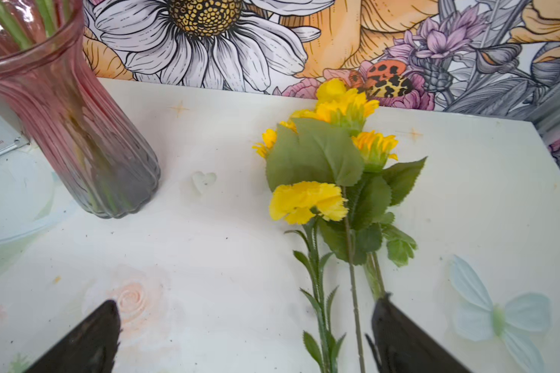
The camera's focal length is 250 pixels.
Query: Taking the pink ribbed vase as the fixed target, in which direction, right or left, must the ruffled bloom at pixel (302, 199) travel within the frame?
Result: left
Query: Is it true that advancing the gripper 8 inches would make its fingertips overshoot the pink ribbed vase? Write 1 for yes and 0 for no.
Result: 1
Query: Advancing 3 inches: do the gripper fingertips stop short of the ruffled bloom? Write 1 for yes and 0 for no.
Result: 1
